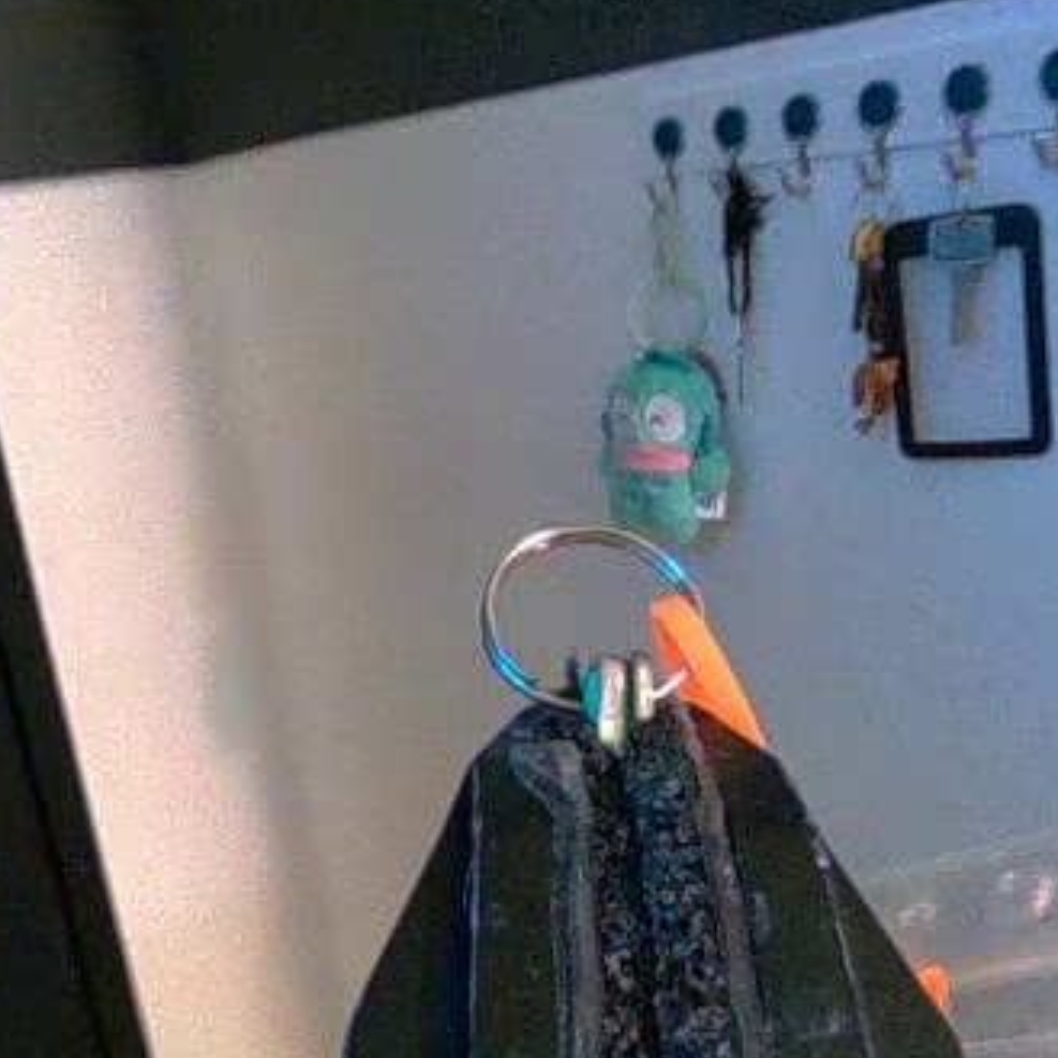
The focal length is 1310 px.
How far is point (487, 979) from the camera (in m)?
0.07
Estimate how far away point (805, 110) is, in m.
0.62
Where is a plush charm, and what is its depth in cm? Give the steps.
Pixel: (660, 419)
Edges: (665, 355), (665, 538)
Size in the image = 538 - 355 = 183 px
Physical size ~ 9.9 cm
Depth = focal length * physical size / size in the image = 1310 * 9.9 / 183 = 70.9 cm
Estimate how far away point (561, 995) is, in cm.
7.3
